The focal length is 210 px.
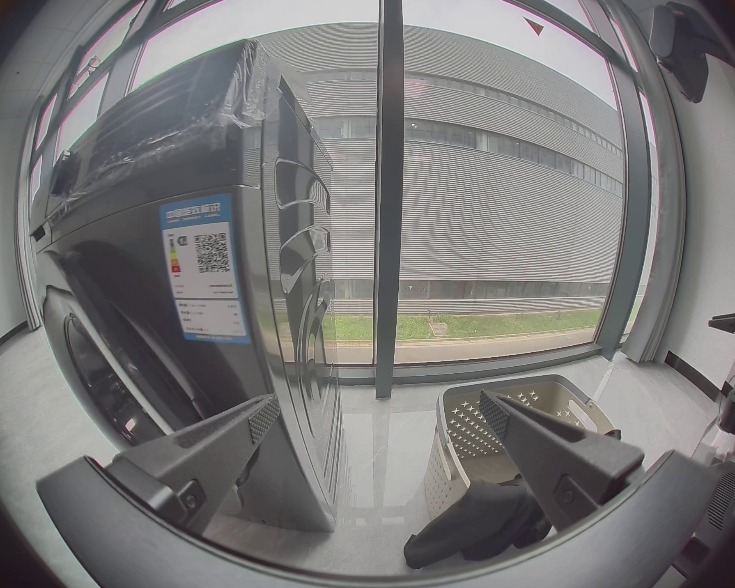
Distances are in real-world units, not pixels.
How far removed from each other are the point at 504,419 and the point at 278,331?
0.182 meters

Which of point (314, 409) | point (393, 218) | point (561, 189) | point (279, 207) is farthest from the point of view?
point (561, 189)

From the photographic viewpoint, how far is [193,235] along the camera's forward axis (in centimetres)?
12.7

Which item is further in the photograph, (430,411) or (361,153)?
(430,411)

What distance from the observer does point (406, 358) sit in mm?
950

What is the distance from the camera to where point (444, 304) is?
33.94 inches

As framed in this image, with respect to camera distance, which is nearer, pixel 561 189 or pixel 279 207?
pixel 279 207

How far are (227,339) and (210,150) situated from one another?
142 millimetres

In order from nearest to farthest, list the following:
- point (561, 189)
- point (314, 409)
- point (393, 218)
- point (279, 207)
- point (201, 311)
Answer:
point (201, 311) → point (279, 207) → point (314, 409) → point (393, 218) → point (561, 189)

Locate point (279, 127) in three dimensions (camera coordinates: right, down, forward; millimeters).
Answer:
(-79, -146, 150)

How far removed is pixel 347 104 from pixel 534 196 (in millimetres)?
820

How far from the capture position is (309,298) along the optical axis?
29.5 centimetres

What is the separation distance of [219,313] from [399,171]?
0.591m

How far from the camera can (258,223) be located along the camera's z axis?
0.470 ft

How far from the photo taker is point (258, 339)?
15.7 cm

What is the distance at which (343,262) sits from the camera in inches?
30.73

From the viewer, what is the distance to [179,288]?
14.0 cm

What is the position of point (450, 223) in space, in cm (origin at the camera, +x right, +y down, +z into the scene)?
(30.8, -26.2, 74.2)

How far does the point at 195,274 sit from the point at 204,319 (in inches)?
1.49

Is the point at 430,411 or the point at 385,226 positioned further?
the point at 430,411

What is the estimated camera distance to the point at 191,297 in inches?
5.62

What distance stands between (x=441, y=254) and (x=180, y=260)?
0.790m

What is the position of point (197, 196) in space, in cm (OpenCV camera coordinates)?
(-12.0, -6.7, 11.8)
